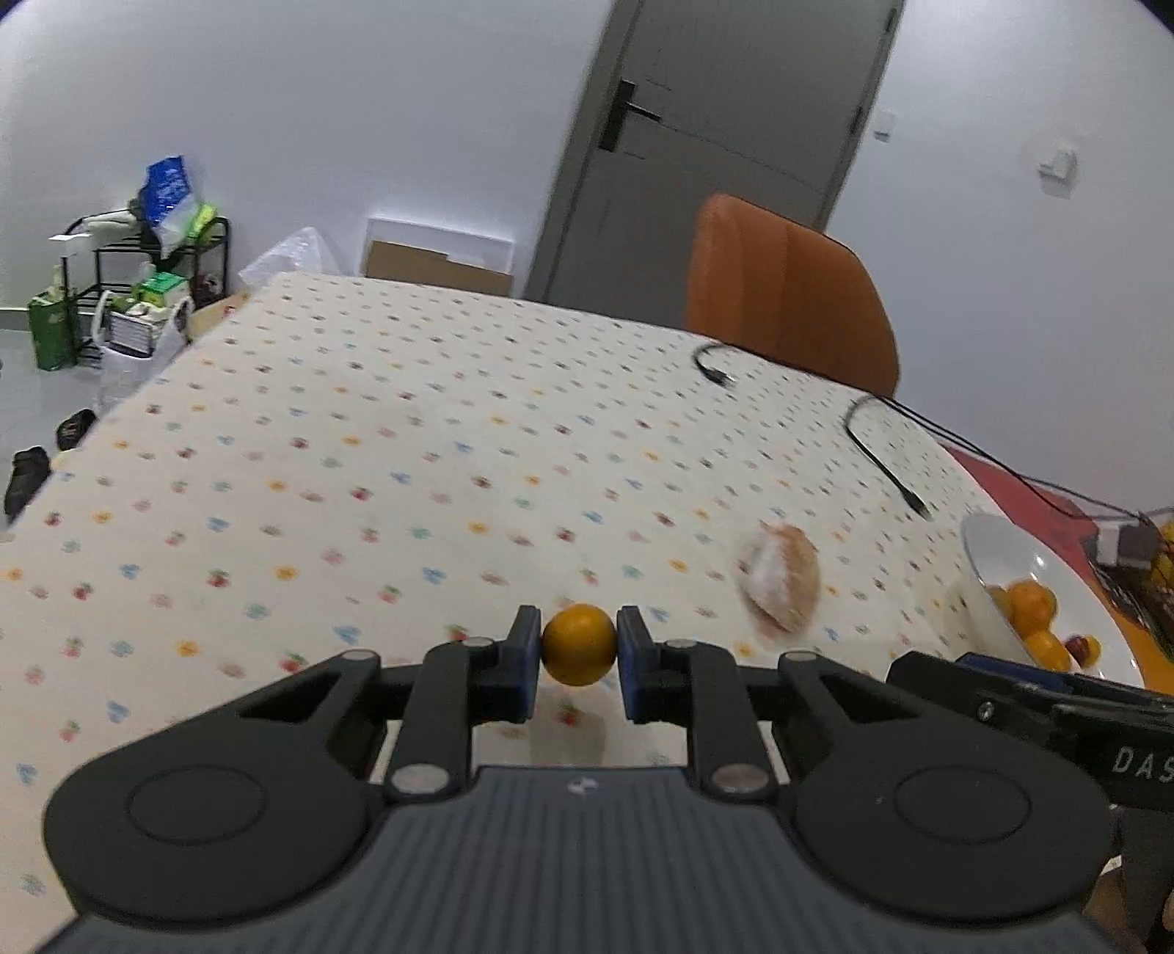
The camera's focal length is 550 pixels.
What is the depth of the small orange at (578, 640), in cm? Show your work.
Actual span ≈ 2.1 cm
Endpoints: (578, 603), (578, 687)
Apparent span = 687 - 603 = 84 px
Distance from the camera = focal length · actual span / apparent span = 550 · 2.1 / 84 = 13.8 cm
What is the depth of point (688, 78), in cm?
124.8
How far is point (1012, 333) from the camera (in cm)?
86.9
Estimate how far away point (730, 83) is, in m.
1.262
